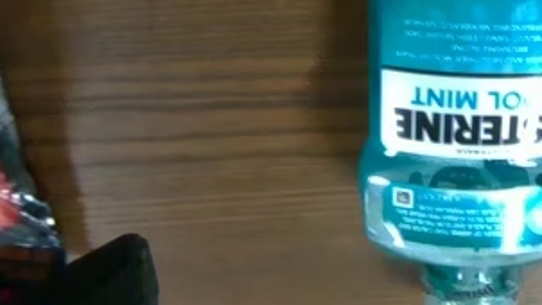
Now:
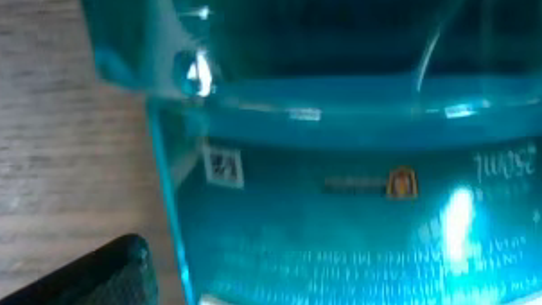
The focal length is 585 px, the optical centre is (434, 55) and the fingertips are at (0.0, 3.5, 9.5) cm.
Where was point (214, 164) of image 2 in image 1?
out of view
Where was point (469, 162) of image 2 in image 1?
out of view
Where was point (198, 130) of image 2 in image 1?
out of view
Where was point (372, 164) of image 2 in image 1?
out of view
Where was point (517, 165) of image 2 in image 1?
out of view
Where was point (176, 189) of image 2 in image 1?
out of view
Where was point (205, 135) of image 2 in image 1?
out of view
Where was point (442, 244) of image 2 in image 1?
[528, 21]
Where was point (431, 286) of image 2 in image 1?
[521, 49]
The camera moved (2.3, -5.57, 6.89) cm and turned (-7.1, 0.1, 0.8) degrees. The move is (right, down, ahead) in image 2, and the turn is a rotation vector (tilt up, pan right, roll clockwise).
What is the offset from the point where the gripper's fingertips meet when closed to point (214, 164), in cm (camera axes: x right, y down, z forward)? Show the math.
Match in image 1: out of view, so can't triangulate
Estimated depth ≈ 8.0 cm
Right of the camera = (x - centre x) × depth / focal length = (214 - 434) × 8.0 / 585 = -3.0 cm
Down from the camera = (y - centre y) × depth / focal length = (164 - 55) × 8.0 / 585 = 1.5 cm
From the fingertips = (right, down, depth) - fingertips = (-3.0, 1.5, 8.0) - (0.0, 3.5, 9.5) = (-3.0, -2.0, -1.5) cm
Would closing now pinch that exact spot? no
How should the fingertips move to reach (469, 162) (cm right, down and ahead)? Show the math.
Match in image 1: out of view, so can't triangulate
Estimated depth ≈ 7.9 cm
Right of the camera = (x - centre x) × depth / focal length = (469 - 434) × 7.9 / 585 = 0.5 cm
Down from the camera = (y - centre y) × depth / focal length = (162 - 55) × 7.9 / 585 = 1.4 cm
From the fingertips = (right, down, depth) - fingertips = (0.5, 1.4, 7.9) - (0.0, 3.5, 9.5) = (0.5, -2.1, -1.6) cm
Would closing now pinch that exact spot? no
